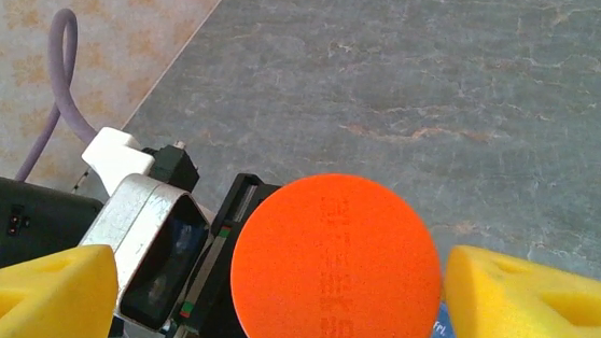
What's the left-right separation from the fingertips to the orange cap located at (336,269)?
1.2 centimetres right

